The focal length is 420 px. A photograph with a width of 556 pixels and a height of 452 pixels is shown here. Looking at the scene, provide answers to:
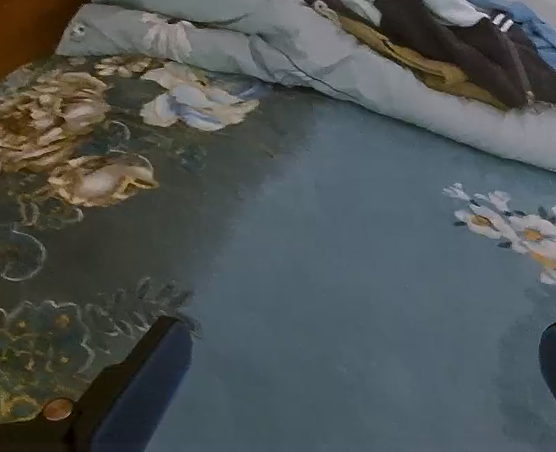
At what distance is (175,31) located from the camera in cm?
58.4

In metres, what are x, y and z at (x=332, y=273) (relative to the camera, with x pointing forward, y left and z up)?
(0.367, -0.047, -0.042)

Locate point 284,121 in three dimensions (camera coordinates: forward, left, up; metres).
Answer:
(0.527, -0.007, 0.133)

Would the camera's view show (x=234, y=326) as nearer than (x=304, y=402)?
No

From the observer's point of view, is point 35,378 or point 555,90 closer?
point 35,378

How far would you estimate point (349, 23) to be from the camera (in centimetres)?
54.7

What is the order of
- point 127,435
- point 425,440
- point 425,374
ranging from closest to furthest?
point 127,435, point 425,440, point 425,374

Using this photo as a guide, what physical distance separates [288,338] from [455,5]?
0.504m

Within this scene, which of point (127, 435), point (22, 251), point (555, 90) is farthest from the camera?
point (555, 90)

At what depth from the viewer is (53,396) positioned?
0.875ft

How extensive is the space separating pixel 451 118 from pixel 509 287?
0.812 ft

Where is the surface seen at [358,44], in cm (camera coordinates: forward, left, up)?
(53.8, -10.6, 25.2)

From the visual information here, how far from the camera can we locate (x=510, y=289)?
354 mm

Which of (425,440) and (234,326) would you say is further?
(234,326)

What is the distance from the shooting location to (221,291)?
35.0 cm

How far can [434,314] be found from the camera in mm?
337

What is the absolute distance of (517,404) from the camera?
0.272m

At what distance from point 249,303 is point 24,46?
2.026 feet

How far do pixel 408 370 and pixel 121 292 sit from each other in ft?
0.797

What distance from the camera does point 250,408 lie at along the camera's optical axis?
280 millimetres

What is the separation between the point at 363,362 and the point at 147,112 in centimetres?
41.4

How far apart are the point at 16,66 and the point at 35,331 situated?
0.524 metres

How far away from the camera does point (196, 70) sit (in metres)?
0.607
